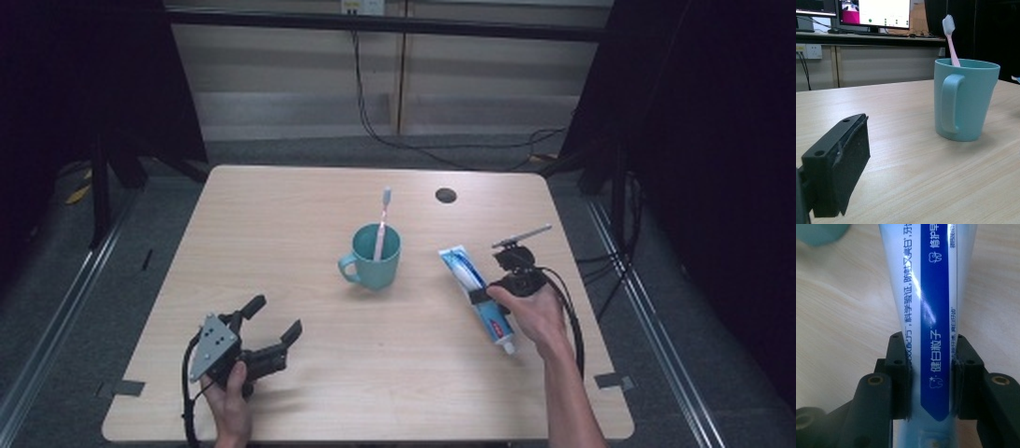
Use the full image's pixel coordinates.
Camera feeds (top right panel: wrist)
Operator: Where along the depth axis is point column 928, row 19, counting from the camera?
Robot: 1.646 metres
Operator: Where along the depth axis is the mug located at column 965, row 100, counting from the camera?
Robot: 0.241 metres
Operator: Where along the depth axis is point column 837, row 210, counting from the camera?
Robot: 0.069 metres
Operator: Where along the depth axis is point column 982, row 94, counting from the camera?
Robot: 0.240 metres
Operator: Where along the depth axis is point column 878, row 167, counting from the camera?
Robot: 0.217 metres
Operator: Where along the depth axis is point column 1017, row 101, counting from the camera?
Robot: 0.449 metres
